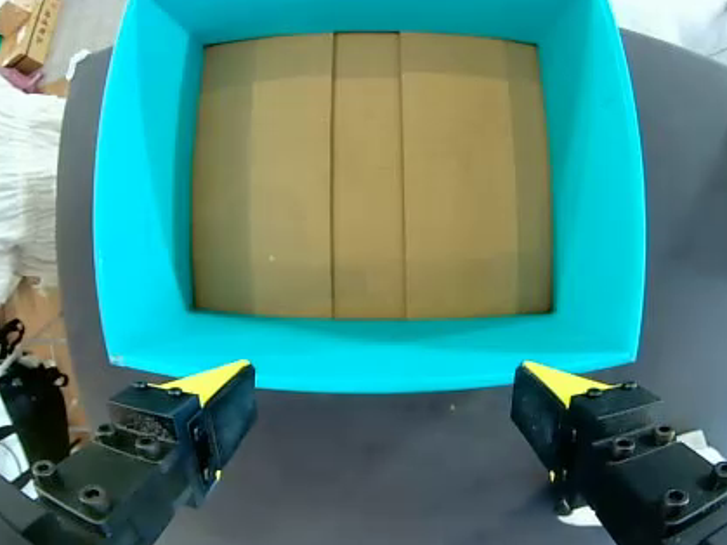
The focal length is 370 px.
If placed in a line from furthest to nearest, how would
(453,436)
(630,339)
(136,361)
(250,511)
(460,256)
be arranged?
1. (250,511)
2. (453,436)
3. (460,256)
4. (136,361)
5. (630,339)

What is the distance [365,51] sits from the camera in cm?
30.9

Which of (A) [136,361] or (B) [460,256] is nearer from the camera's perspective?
(A) [136,361]

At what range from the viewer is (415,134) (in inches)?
12.50

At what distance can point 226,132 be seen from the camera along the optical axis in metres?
0.327

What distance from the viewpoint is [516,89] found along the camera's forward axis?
1.002 feet

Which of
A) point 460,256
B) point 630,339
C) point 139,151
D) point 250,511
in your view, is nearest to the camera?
point 630,339

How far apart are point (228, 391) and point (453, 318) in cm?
26.9

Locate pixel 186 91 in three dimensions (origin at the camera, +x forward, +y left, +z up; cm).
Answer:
(30.2, 18.0, 17.3)

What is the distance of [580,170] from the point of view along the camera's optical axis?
258mm

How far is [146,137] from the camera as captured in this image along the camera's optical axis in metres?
0.253

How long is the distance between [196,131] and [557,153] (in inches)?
14.11

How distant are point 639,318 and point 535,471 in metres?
0.267

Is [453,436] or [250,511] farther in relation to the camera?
[250,511]

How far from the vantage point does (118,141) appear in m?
0.218

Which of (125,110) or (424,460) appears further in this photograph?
(424,460)

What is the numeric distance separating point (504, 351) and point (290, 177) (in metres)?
0.237

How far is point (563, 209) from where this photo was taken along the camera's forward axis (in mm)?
298

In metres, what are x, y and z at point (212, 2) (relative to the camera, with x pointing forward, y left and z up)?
(0.237, 0.139, 0.229)

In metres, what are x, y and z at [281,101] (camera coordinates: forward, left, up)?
(0.319, 0.081, 0.162)

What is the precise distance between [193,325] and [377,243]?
0.186 meters

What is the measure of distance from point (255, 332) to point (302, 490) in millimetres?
222

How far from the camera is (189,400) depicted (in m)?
0.078
